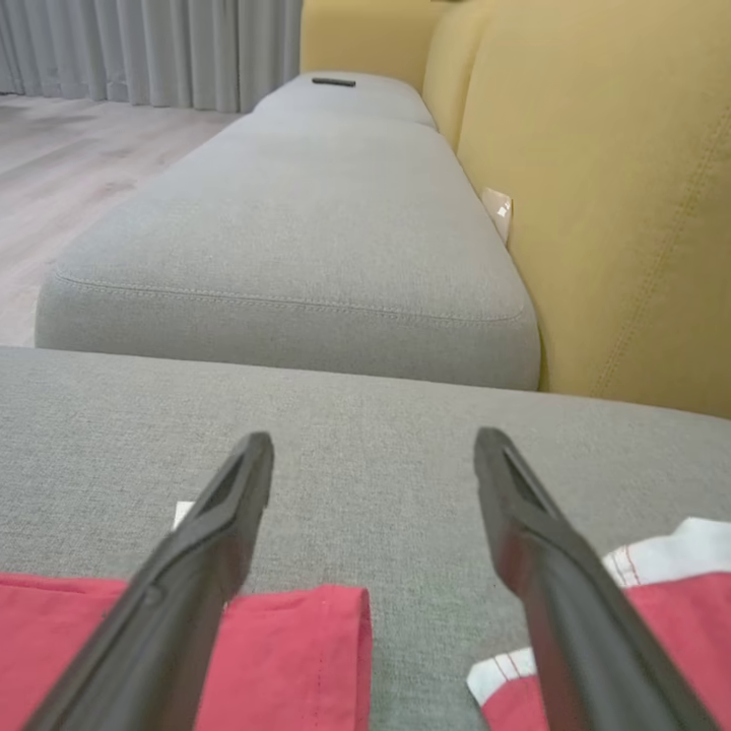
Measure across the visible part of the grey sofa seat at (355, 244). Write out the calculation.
Physical span ≈ 49.9 cm
Edges: (97, 222), (509, 258)
Span in pixels = √((509 − 97)² + (258 − 222)²) = 414 px
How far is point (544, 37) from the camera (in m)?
0.729
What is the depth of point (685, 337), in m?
0.441
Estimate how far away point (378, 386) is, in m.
0.354
